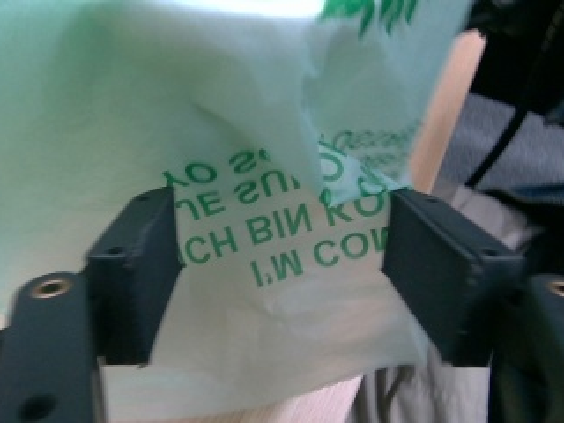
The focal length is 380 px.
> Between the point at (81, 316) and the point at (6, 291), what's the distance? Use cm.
~12.8cm
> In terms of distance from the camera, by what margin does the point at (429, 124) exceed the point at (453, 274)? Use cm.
~22.9cm
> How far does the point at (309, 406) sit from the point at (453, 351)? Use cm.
~11.8cm
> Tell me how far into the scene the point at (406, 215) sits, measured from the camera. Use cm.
~9.9cm
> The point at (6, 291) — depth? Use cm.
~15.4cm
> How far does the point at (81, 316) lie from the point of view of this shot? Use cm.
~6.0cm
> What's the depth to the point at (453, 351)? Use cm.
~7.9cm
